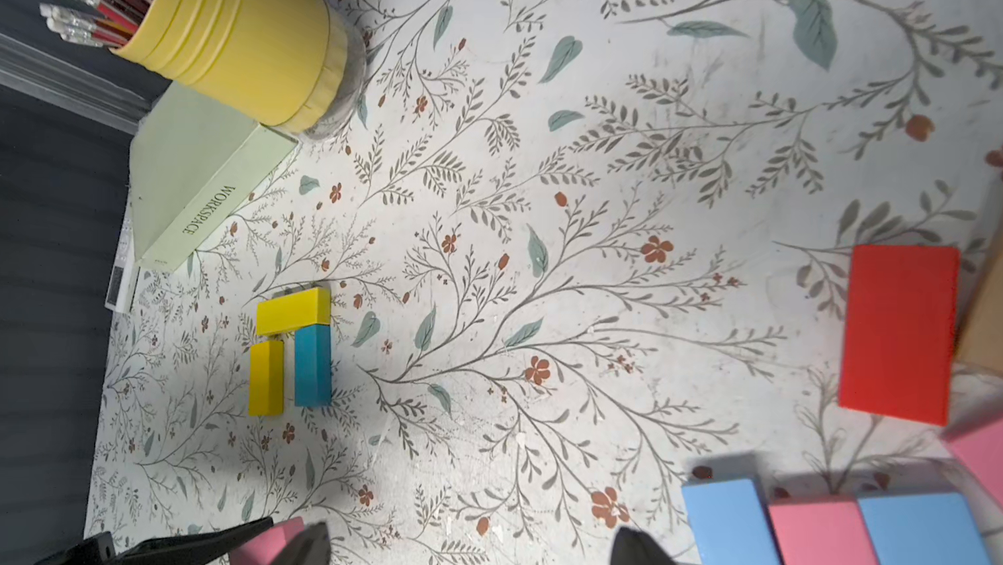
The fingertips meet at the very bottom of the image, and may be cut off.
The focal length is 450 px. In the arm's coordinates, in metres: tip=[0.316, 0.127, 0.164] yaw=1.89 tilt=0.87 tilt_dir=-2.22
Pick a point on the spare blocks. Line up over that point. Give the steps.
Spare blocks: pixel (898, 334)
Where the gripper would land: (652, 473)
Error right in the image ~ 0.096 m
Error up in the image ~ 0.056 m
Image right, in the arm's axes = (cos(yaw), sin(yaw)) = (cos(1.89), sin(1.89)) = (-0.314, 0.949)
Image up, in the arm's axes = (-sin(yaw), cos(yaw)) = (-0.949, -0.314)
Move = error right * image right + error up * image up = 0.096 * (-0.314, 0.949) + 0.056 * (-0.949, -0.314) = (-0.083, 0.074) m
New position = tip + move = (0.316, 0.127) + (-0.083, 0.074) = (0.233, 0.201) m
Distance to move = sqrt((-0.083)**2 + 0.074**2) = 0.111 m
Lined up already (within 0.02 m)? 0.111 >= 0.02, so no
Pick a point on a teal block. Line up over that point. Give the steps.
Teal block: pixel (312, 366)
Where the gripper would land: (652, 473)
Error right in the image ~ -0.254 m
Error up in the image ~ 0.058 m
Image right, in the arm's axes = (cos(yaw), sin(yaw)) = (cos(1.89), sin(1.89)) = (-0.314, 0.949)
Image up, in the arm's axes = (-sin(yaw), cos(yaw)) = (-0.949, -0.314)
Move = error right * image right + error up * image up = -0.254 * (-0.314, 0.949) + 0.058 * (-0.949, -0.314) = (0.025, -0.259) m
New position = tip + move = (0.316, 0.127) + (0.025, -0.259) = (0.341, -0.132) m
Distance to move = sqrt(0.025**2 + (-0.259)**2) = 0.260 m
Lined up already (within 0.02 m)? 0.260 >= 0.02, so no
